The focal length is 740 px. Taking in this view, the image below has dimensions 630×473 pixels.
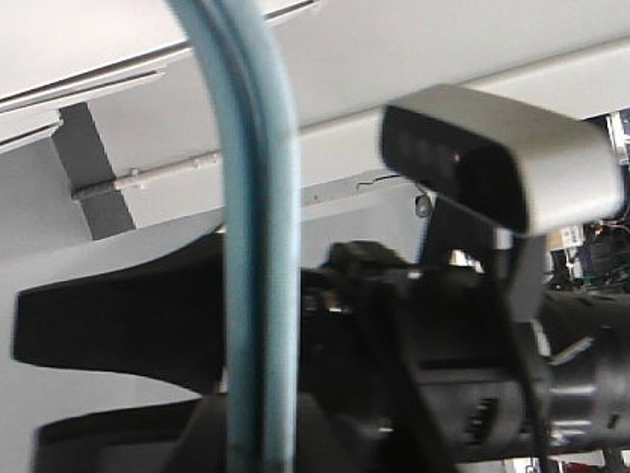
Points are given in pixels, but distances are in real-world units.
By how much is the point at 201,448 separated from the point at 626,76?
1.33 metres

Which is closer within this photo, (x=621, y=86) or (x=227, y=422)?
(x=227, y=422)

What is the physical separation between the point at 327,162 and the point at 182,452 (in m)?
1.39

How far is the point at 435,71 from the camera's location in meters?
1.34

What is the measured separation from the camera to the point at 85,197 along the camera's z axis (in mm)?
1651

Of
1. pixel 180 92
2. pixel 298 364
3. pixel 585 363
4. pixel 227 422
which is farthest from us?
pixel 180 92

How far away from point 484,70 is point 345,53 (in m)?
0.24

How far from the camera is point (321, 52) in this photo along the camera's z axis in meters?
1.36

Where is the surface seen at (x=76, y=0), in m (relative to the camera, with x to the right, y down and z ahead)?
(-0.184, -0.182, 0.570)

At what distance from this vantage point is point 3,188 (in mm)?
1465

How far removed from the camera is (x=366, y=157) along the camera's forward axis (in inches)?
57.08

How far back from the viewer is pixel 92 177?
5.321ft

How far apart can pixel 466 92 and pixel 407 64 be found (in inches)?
45.04

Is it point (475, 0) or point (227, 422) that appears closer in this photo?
point (227, 422)

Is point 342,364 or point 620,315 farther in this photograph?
point 620,315

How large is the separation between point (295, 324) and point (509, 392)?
160 mm

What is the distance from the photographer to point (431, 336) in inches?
9.33

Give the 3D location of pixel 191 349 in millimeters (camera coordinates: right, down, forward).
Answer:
(-41, 38, 246)

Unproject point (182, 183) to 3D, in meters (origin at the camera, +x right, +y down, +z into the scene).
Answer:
(-0.284, -0.113, 1.581)

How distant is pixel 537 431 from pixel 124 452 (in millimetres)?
133

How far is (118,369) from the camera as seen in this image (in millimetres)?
241

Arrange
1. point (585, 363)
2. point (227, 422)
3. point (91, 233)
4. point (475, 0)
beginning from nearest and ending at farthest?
point (227, 422) < point (585, 363) < point (475, 0) < point (91, 233)

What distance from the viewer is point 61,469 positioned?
7.28 inches
